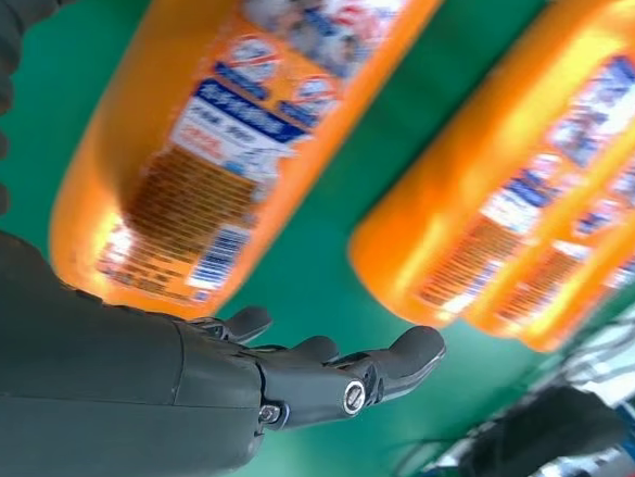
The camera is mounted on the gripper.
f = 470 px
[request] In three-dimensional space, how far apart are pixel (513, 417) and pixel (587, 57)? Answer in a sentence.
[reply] The vector from pixel (513, 417) to pixel (587, 57) has a length of 680 mm.
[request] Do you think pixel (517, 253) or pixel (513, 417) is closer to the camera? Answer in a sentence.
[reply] Comparing how far pixel (517, 253) and pixel (513, 417) are from the camera, the nearer is pixel (517, 253).
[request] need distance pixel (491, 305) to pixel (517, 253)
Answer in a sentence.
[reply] The straight-line distance between pixel (491, 305) and pixel (517, 253) is 57 mm.
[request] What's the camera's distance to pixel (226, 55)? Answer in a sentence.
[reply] From where the picture was taken, pixel (226, 55) is about 143 mm away.
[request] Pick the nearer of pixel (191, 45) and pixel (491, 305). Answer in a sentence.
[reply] When pixel (191, 45) and pixel (491, 305) are compared by distance to the camera, the closer is pixel (191, 45).
